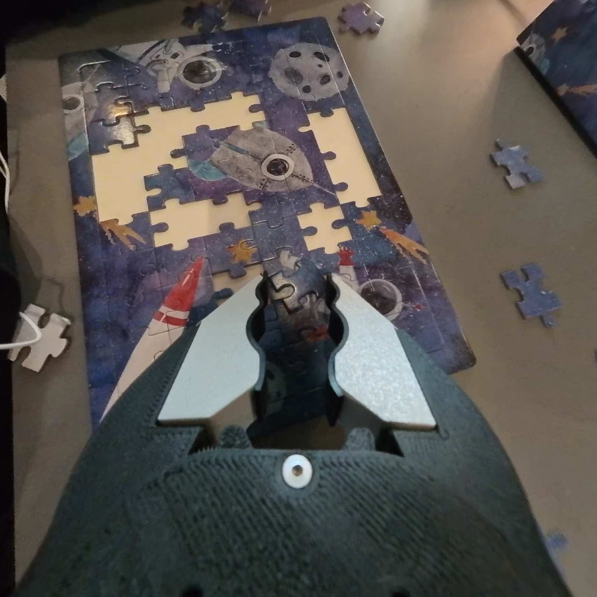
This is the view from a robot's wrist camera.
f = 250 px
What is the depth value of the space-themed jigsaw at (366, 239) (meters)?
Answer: ~0.167 meters
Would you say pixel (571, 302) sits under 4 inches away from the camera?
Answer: No
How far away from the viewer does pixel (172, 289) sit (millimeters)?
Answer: ~153 millimeters
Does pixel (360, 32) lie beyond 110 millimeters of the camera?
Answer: Yes
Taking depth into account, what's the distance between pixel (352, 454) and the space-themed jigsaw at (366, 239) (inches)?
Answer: ~5.5 inches
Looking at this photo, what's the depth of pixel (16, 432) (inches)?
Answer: ~5.1 inches
